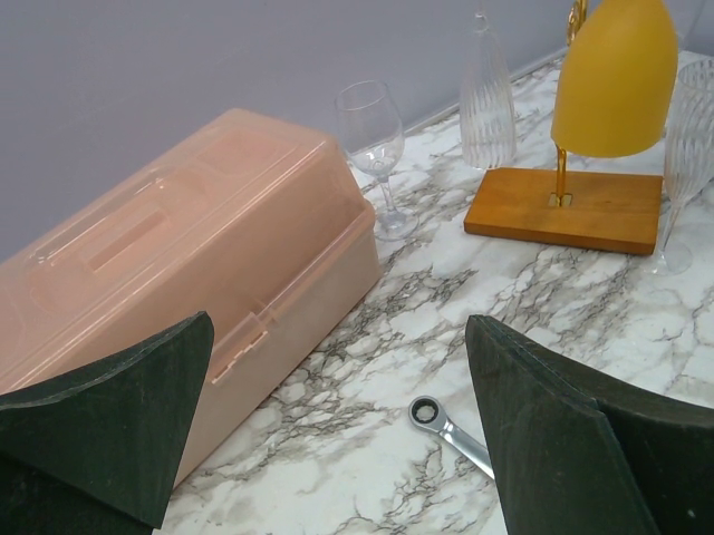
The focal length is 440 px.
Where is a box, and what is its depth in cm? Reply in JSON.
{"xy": [243, 227], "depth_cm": 38.1}
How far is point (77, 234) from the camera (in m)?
0.414
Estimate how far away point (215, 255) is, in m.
0.371
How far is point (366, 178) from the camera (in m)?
0.718
